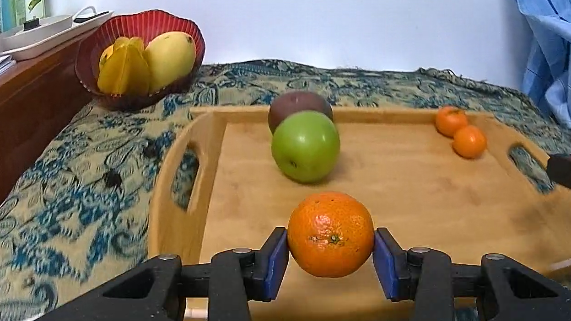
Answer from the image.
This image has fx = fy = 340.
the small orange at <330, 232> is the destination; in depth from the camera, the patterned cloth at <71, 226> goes closer
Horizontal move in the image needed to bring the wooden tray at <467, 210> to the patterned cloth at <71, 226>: left.
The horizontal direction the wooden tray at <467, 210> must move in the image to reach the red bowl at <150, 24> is left.
